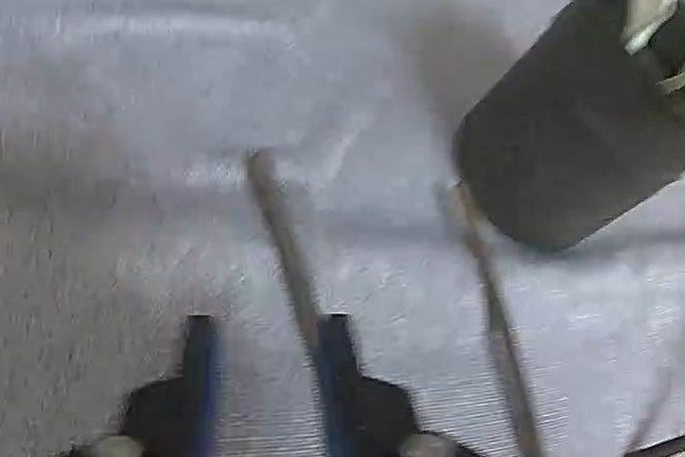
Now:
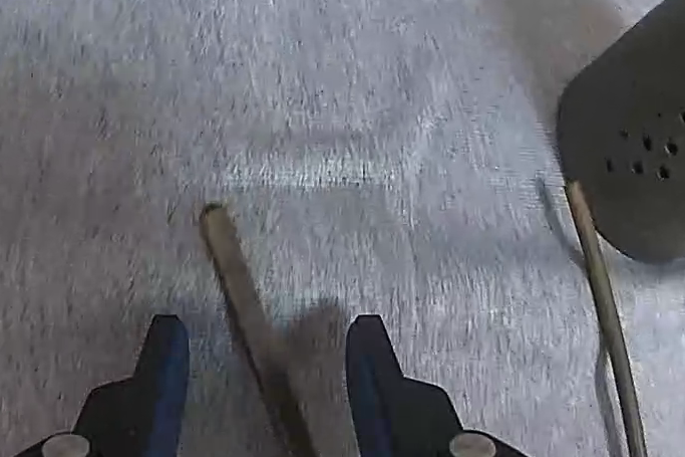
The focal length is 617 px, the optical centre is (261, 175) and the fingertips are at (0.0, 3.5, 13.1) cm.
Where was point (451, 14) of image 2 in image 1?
[375, 63]
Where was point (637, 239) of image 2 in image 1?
[522, 230]
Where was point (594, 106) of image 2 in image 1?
[480, 129]
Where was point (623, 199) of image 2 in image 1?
[500, 196]
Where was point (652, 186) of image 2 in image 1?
[519, 184]
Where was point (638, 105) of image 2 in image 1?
[511, 125]
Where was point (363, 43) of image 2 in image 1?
[301, 85]
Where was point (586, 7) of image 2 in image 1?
[495, 55]
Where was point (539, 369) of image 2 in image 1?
[428, 324]
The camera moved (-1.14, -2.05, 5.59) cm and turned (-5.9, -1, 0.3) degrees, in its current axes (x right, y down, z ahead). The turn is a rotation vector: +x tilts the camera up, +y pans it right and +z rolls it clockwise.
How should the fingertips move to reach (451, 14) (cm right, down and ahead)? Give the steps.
Match in image 1: (375, 63)
Lens distortion: too large to triangulate
Estimated depth ≈ 18.6 cm
Right of the camera ≈ 6.1 cm
Down from the camera ≈ -5.1 cm
From the fingertips = (right, down, depth) - fingertips = (6.1, -5.1, 18.6) - (0.0, 3.5, 13.1) = (6.1, -8.6, 5.5) cm
Between the fingers? no
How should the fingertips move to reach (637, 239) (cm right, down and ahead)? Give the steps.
Match in image 1: (522, 230)
Lens distortion: too large to triangulate
Estimated depth ≈ 15.5 cm
Right of the camera ≈ 10.9 cm
Down from the camera ≈ 1.9 cm
From the fingertips = (right, down, depth) - fingertips = (10.9, 1.9, 15.5) - (0.0, 3.5, 13.1) = (10.9, -1.6, 2.4) cm
Between the fingers? no
